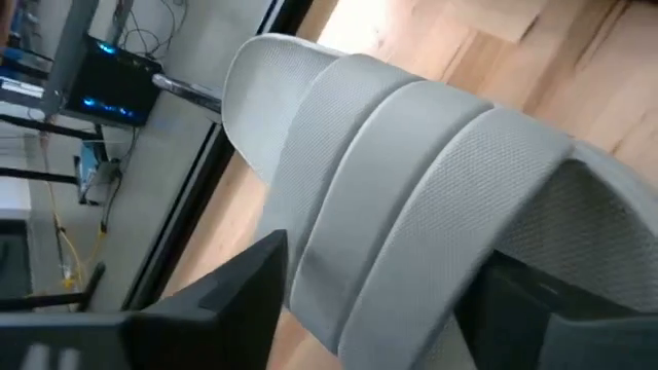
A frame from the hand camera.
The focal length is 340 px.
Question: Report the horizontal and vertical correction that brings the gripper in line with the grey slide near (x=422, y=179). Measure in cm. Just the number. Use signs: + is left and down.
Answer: -1.3, -2.6

